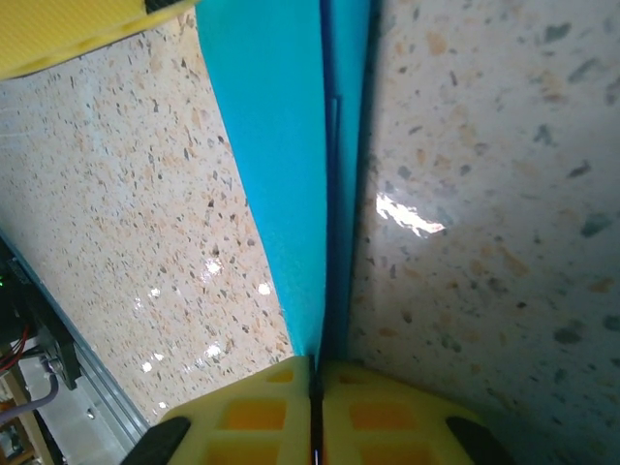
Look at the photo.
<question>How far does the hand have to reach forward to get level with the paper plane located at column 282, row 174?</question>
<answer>0.005 metres</answer>
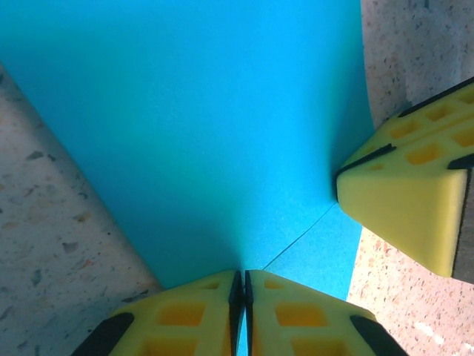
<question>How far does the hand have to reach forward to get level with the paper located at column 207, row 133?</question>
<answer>0.007 metres</answer>
